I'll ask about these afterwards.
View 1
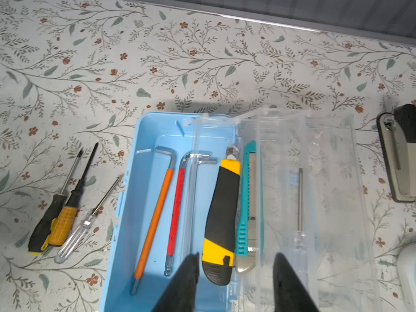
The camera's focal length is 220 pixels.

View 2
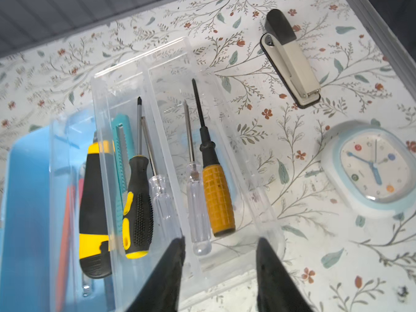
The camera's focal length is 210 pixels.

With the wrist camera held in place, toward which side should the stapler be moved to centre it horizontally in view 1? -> left
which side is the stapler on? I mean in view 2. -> right
